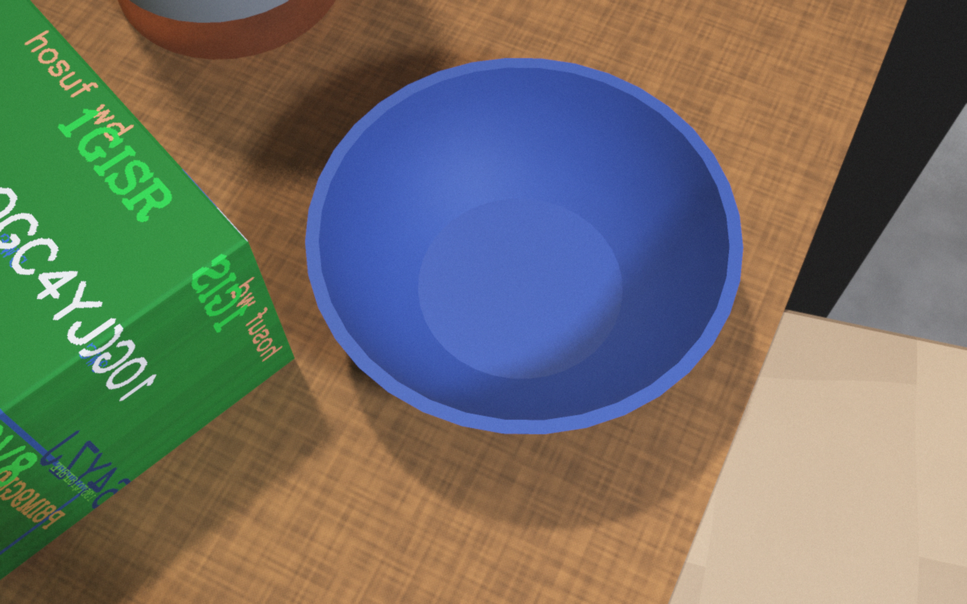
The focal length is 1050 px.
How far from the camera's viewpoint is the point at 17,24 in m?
0.226

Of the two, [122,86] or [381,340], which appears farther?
[122,86]

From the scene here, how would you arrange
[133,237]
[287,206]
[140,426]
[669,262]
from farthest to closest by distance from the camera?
1. [287,206]
2. [669,262]
3. [140,426]
4. [133,237]

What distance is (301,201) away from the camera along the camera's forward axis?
0.894 feet

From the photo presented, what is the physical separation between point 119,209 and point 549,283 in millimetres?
103

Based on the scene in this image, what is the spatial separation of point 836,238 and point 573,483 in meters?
0.647

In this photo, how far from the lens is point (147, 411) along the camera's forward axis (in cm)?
22.1

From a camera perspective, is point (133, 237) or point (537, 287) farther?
point (537, 287)

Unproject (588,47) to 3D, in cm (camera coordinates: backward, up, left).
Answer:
(-29.6, 7.2, -3.0)

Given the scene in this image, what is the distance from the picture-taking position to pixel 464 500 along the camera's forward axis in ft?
0.775

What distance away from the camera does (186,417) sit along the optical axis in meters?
0.235

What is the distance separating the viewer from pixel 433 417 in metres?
0.245

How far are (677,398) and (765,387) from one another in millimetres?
22

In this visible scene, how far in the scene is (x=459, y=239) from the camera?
26.3 cm

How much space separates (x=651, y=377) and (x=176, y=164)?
0.354 ft

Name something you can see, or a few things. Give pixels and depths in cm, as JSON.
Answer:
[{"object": "bowl", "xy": [523, 245], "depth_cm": 26.2}]

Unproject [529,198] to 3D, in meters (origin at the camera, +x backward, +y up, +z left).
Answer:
(-0.268, 0.026, -0.012)

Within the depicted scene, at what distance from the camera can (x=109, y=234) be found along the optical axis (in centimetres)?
20.2
